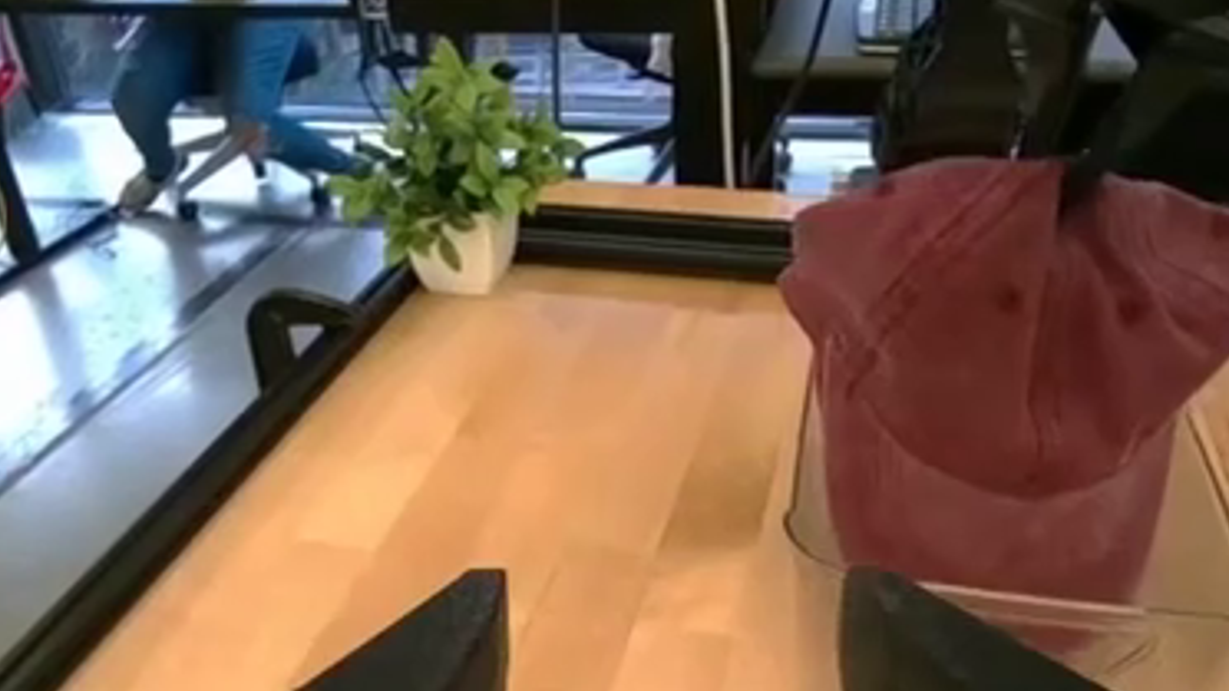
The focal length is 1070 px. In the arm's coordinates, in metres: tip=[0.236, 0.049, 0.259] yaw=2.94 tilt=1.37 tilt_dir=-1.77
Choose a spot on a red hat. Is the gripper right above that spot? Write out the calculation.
Red hat: pixel (1009, 358)
Spot straight below the gripper: below the picture
Error right in the picture ≈ 0.149 m
Error up in the picture ≈ 0.267 m
Picture right, in the arm's axes = (cos(yaw), sin(yaw)) = (cos(2.94), sin(2.94)) = (-0.980, 0.200)
Picture up, in the arm's axes = (-sin(yaw), cos(yaw)) = (-0.200, -0.980)
Move = error right × picture right + error up × picture up = 0.149 × (-0.980, 0.200) + 0.267 × (-0.200, -0.980) = (-0.199, -0.232) m
New position = tip + move = (0.236, 0.049) + (-0.199, -0.232) = (0.037, -0.183) m
Length of the move = √((-0.199)² + (-0.232)²) = 0.306 m
Lined up (within 0.02 m)? 0.306 ≥ 0.02, so no
